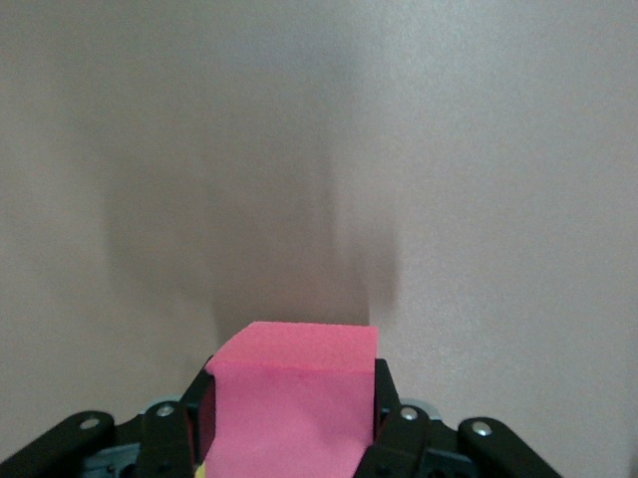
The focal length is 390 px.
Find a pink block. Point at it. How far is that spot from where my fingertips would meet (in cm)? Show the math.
Where the fingertips would meet: at (297, 389), depth ≈ 16.4 cm
Pink block: at (295, 382), depth ≈ 13.3 cm
Forward = object depth - fingertip depth = 13.3 - 16.4 = -3.1 cm
Right of the fingertips ≈ 0.1 cm
Down from the fingertips ≈ -1.4 cm
Distance = √(forward² + right² + down²) = √((-3.1)² + 0.1² + (-1.4)²) = 3.4 cm
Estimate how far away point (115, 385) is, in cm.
20.6
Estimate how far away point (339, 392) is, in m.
0.131
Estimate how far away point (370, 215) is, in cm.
19.0
